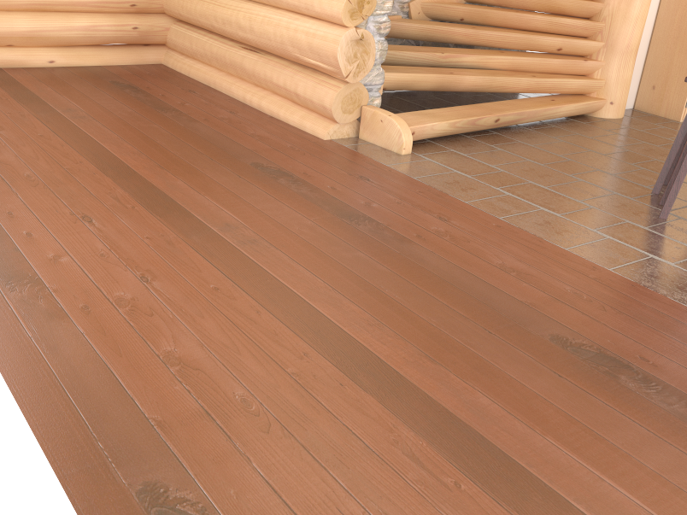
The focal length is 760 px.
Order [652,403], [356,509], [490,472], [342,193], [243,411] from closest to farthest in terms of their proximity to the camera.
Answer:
[356,509] → [490,472] → [243,411] → [652,403] → [342,193]

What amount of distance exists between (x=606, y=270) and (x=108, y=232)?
2.70 metres

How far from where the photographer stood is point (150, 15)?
7967 mm

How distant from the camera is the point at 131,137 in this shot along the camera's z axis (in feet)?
18.3

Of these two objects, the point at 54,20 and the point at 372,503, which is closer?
the point at 372,503

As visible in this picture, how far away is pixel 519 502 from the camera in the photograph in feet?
7.95

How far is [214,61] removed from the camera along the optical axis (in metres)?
7.37

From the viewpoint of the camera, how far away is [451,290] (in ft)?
12.3

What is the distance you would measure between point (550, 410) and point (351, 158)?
10.3 feet

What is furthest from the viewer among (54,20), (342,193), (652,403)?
(54,20)

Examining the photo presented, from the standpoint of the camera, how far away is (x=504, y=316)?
357 centimetres

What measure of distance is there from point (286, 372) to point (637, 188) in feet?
12.3

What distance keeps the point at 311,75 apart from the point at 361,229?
7.53 feet

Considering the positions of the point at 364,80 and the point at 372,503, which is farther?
the point at 364,80

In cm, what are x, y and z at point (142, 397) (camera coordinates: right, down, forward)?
(-72, 50, 272)

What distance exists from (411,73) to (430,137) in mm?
644

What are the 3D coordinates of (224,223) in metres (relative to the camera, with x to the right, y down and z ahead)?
(-0.67, -0.19, 4.26)

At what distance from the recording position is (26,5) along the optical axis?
7170 mm

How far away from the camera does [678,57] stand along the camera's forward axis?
7.90 metres

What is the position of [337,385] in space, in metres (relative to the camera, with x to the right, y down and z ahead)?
(-0.02, 0.49, 2.91)

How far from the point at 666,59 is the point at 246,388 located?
22.7 ft

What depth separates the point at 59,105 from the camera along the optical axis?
6.20m

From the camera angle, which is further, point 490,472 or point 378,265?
point 378,265
